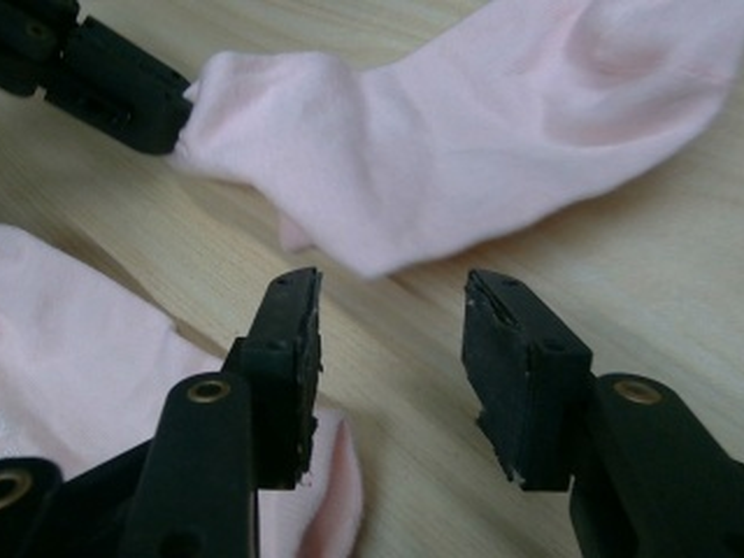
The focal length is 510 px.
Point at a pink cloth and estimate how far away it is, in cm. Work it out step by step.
Location: (415, 156)
Edges: (227, 178), (731, 80)
Size in pixels = √((731 - 227)² + (178 - 80)²) = 513 px
Physical size ≈ 13.6 cm
Distance from the camera = focal length × physical size / size in pixels = 510 × 13.6 / 513 = 13.5 cm
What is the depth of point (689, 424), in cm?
6.0
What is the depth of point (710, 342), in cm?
11.7
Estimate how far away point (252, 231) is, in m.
0.162
